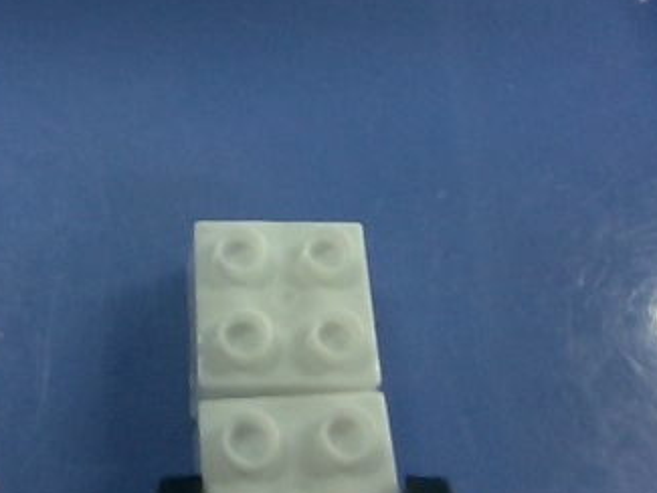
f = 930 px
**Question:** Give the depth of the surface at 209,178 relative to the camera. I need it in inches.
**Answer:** 7.9 inches

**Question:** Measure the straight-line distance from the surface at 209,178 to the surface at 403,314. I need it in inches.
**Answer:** 2.0 inches

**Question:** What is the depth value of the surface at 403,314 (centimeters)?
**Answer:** 19.4 centimeters

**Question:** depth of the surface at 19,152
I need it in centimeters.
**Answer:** 19.4 centimeters

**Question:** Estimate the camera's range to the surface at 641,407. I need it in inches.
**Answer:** 7.7 inches

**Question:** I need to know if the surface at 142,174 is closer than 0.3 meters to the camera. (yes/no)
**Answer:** Yes

